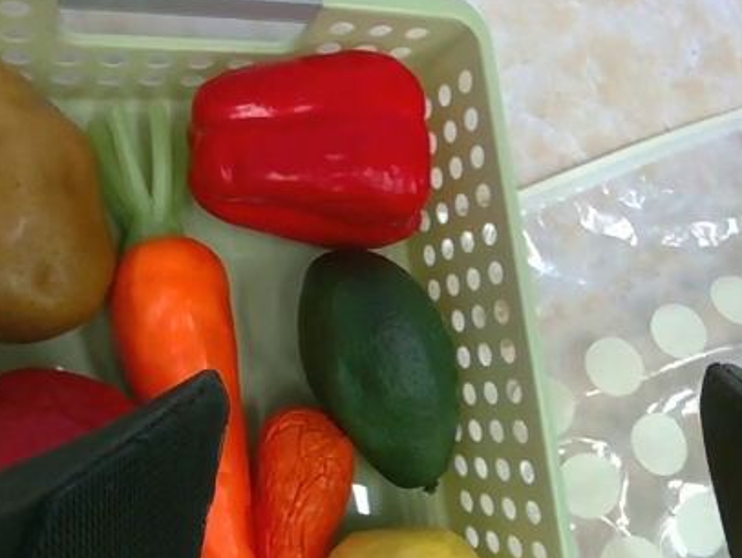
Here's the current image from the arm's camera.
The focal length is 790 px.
Can you estimate how wide the red pepper actually is?
=> Around 8.2 centimetres
